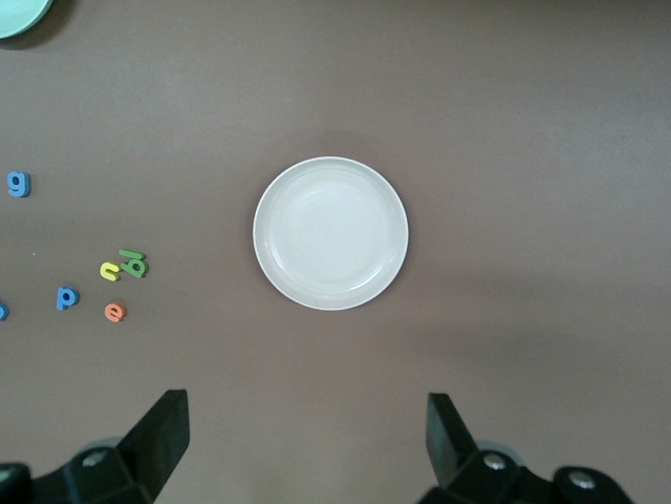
is the surface at (211,30) nearer to camera compared to the surface at (61,395)
Format: JSON
=> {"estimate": true}
Next, the distance between the beige plate at (330,232) and the surface at (31,143). Give it in inches. Format: JSON
=> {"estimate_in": 16.4}
How far off is the beige plate at (330,232) from whoever took this picture? Give it in inches. Format: JSON
=> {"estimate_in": 21.2}
I need the actual distance from the surface at (61,395) to the surface at (397,28), not the on-screen one. Give it in inches. Format: JSON
=> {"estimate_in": 27.7}
How far apart are the surface at (211,30) and the surface at (76,122) in real space, point to point? Give it in inches. Format: JSON
=> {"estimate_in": 8.5}
